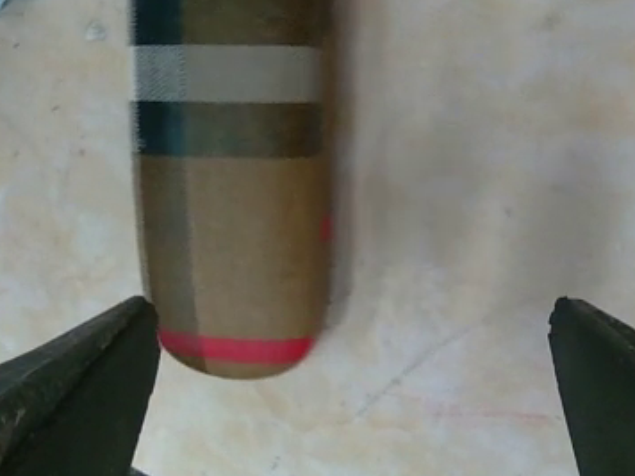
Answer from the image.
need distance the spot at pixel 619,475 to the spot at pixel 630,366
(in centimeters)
1.9 centimeters.
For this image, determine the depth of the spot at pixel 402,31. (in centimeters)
22.4 centimeters.
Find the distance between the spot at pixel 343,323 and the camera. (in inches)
9.9 inches.
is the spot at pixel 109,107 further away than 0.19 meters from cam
Yes.
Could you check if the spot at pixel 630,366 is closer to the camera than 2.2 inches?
No.
